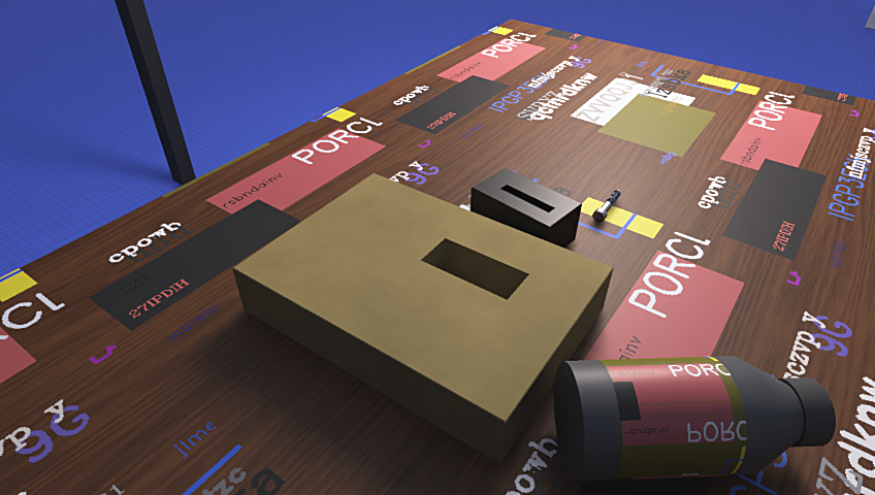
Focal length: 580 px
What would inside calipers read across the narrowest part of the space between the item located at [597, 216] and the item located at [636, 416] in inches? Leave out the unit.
6.1

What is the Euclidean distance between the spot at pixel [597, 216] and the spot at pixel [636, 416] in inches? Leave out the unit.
8.2

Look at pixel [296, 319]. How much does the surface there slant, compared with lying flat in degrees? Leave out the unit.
90

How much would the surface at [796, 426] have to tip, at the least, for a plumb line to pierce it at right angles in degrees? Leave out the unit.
61

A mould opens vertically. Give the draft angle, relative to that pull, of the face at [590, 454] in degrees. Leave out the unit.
23

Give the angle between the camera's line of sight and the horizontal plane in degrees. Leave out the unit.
39

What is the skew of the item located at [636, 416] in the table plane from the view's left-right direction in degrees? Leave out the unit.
3

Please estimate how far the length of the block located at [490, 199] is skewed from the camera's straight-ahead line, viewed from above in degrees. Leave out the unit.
47

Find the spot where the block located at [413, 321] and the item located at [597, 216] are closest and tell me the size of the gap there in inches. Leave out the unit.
3.2

